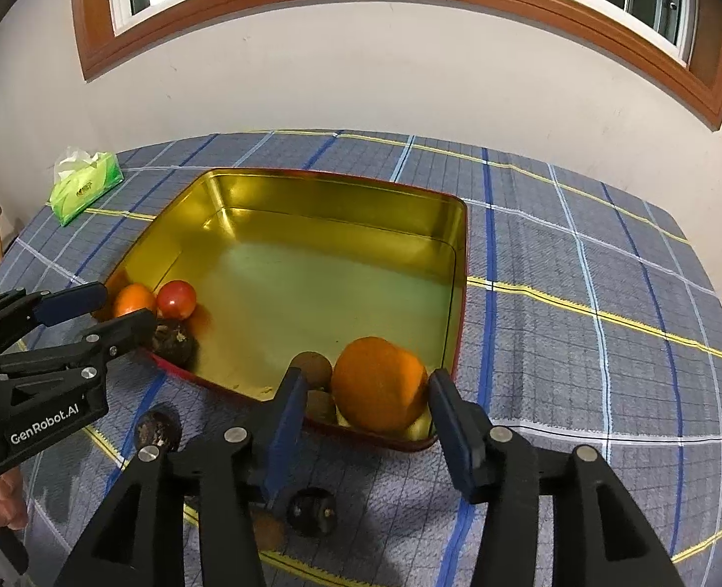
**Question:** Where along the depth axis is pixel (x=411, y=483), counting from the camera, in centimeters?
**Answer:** approximately 13.9 centimeters

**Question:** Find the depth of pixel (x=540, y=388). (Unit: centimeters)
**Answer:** approximately 16.8 centimeters

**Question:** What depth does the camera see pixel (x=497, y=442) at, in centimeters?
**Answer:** approximately 6.9 centimeters

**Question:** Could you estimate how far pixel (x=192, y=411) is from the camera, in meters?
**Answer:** approximately 0.161 meters

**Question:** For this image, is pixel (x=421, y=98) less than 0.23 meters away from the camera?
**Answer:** no

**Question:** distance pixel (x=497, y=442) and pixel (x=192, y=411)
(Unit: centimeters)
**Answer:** approximately 17.3 centimeters

